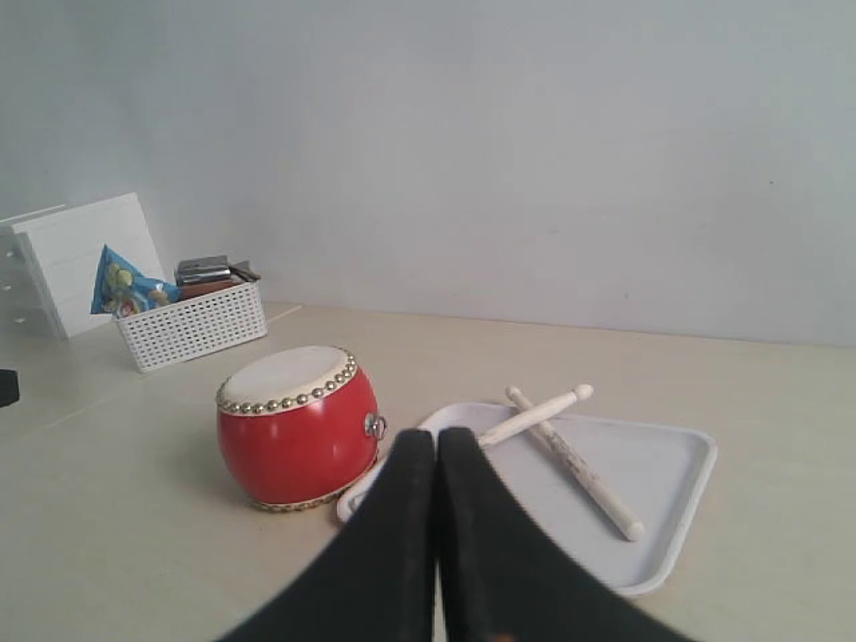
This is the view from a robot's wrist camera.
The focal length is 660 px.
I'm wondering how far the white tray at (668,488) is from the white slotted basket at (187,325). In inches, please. 28.7
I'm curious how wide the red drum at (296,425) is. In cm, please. 13.4
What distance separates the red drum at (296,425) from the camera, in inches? 20.6
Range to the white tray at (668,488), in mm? 476
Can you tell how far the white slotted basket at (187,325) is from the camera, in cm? 97.3
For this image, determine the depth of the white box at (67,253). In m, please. 1.272
